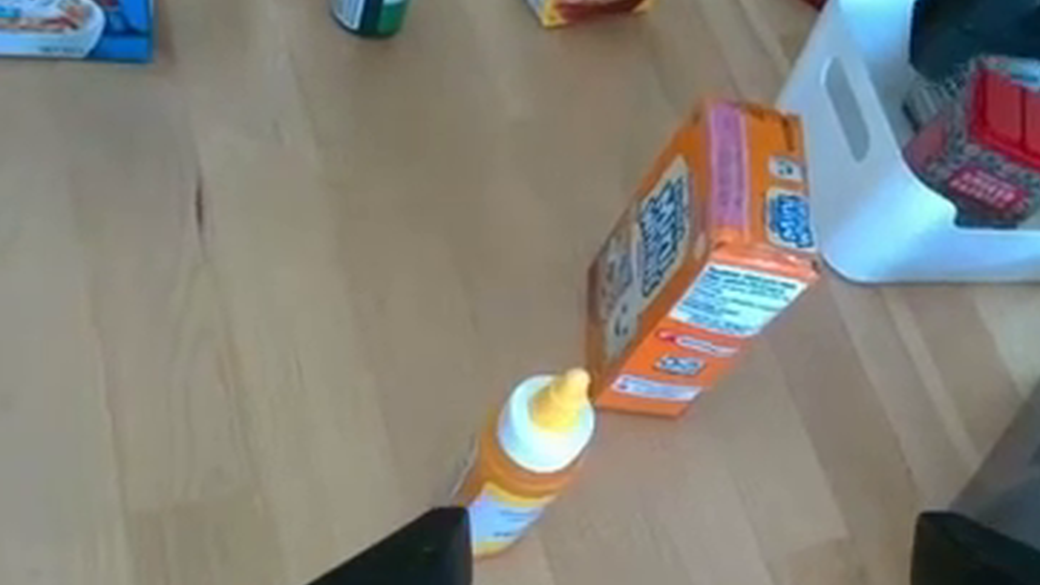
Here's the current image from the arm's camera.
Operator: If the image is split into two equal columns numbered 0 and 1 from the left, which holds the orange cereal box seen at x=701, y=260, column 0 or column 1?
a: column 0
b: column 1
Robot: b
Operator: Suppose the orange cereal box seen at x=701, y=260 gets bumped leftward in the photo. Does that move it toward the centre?
a: no
b: yes
Robot: b
